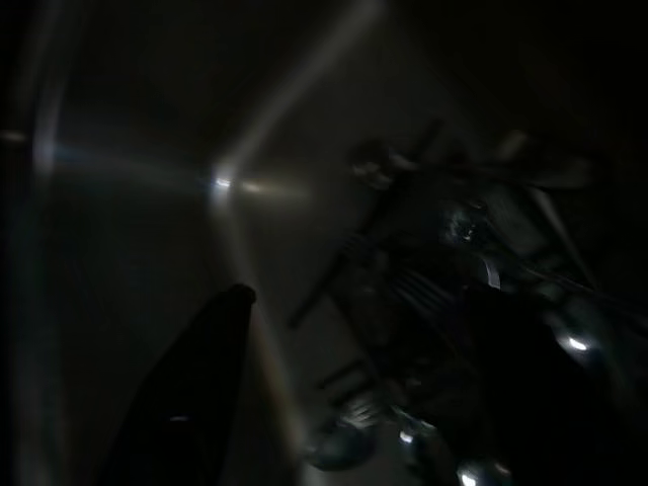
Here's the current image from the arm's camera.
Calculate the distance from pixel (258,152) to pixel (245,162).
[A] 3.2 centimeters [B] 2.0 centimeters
[B] 2.0 centimeters
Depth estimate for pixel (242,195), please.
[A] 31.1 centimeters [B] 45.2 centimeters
[B] 45.2 centimeters
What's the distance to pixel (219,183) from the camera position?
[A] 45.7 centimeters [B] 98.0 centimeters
[A] 45.7 centimeters
